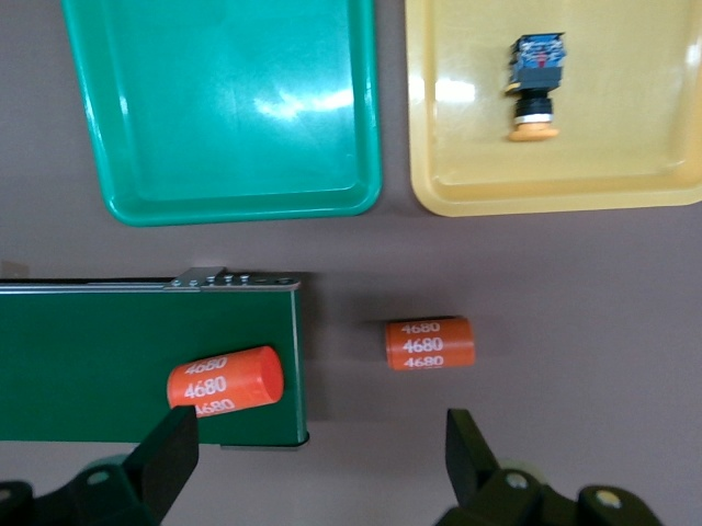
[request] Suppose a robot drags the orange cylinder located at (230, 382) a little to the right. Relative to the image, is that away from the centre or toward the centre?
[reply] toward the centre
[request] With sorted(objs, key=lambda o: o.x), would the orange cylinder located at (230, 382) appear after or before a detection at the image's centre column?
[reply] before
